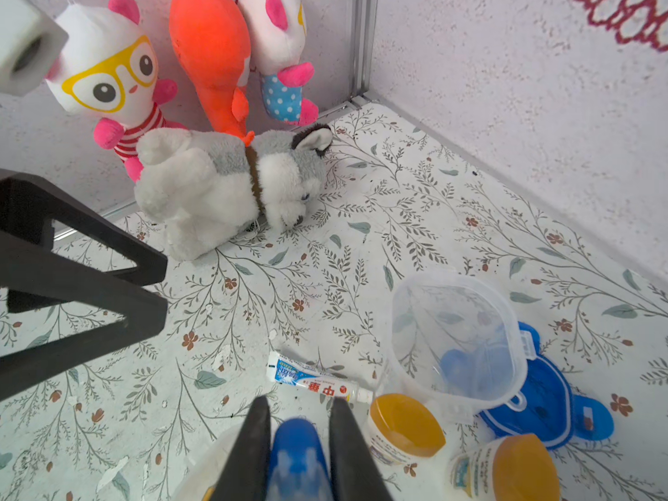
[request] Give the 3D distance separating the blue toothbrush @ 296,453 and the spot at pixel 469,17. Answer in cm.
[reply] 52.5 cm
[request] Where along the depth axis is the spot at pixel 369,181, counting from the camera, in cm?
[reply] 47.1 cm
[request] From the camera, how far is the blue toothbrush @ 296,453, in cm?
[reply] 7.3 cm
